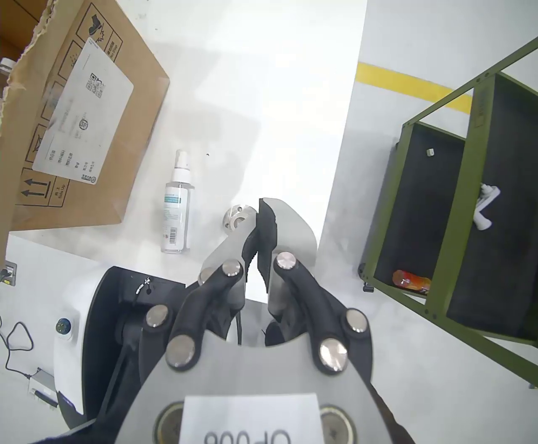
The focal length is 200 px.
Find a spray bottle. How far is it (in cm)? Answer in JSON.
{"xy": [178, 193], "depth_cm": 26.7}
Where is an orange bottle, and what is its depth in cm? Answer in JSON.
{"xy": [404, 279], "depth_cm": 74.4}
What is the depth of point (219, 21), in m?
0.297
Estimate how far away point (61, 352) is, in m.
0.570
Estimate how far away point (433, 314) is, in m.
0.463
